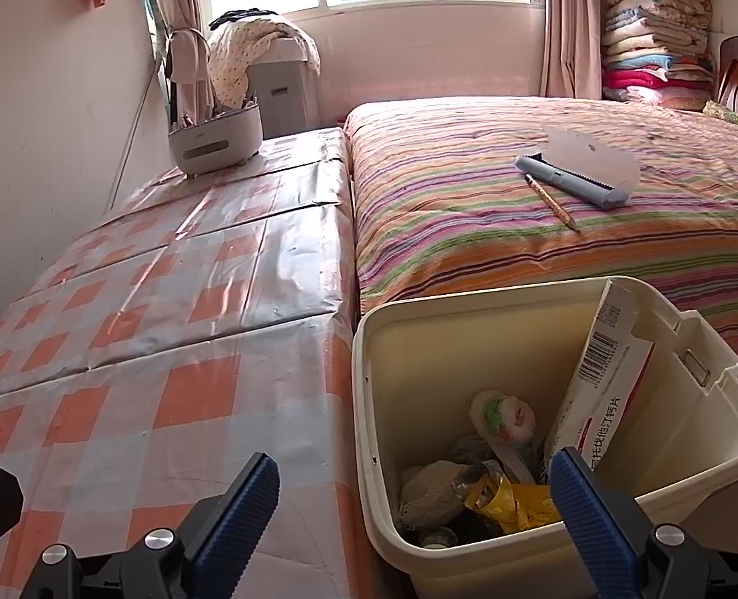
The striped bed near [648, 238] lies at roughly 13 inches from the camera.
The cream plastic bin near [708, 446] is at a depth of 7 inches.
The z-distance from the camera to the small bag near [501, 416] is 10 inches.
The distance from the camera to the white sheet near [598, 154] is 16 inches.
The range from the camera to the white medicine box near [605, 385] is 9 inches.
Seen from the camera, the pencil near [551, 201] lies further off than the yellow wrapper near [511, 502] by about 8 inches.
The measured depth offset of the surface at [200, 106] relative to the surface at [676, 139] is 34 inches.
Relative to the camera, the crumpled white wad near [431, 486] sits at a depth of 10 inches.
